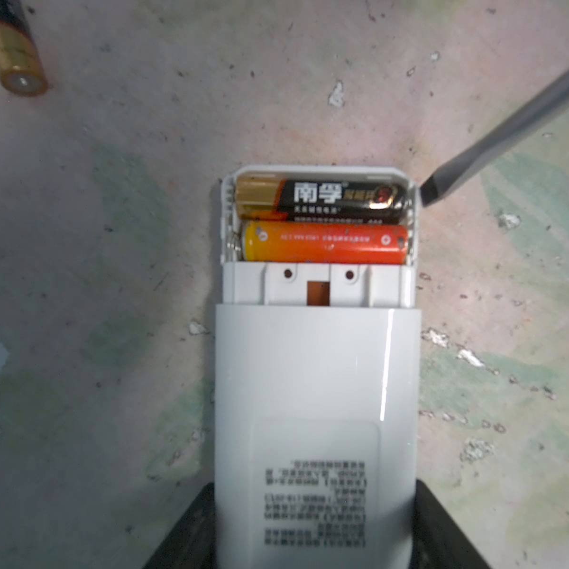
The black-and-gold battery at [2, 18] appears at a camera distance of 84mm.
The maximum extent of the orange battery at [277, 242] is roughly 43mm.
